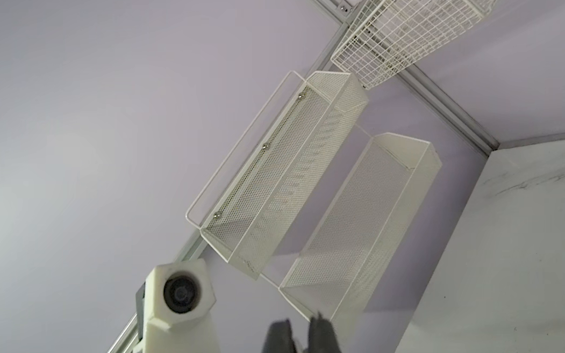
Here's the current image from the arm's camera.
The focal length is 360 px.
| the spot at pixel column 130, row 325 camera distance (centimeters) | 60.8 |
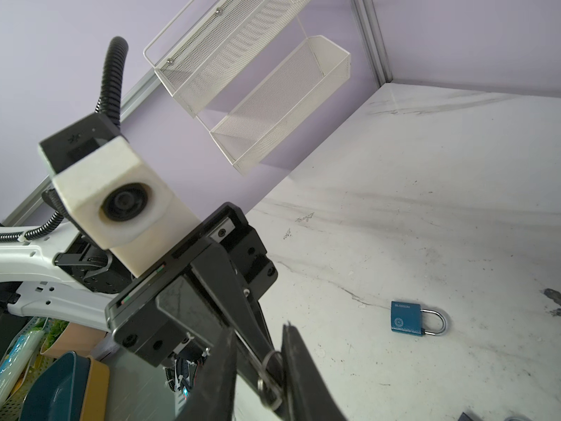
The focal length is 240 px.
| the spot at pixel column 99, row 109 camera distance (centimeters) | 9.8 |
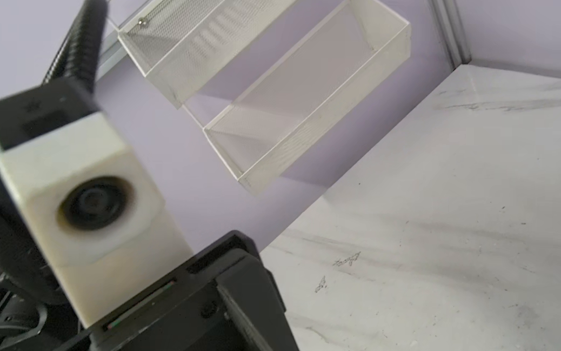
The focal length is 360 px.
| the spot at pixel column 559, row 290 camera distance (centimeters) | 34.5 |
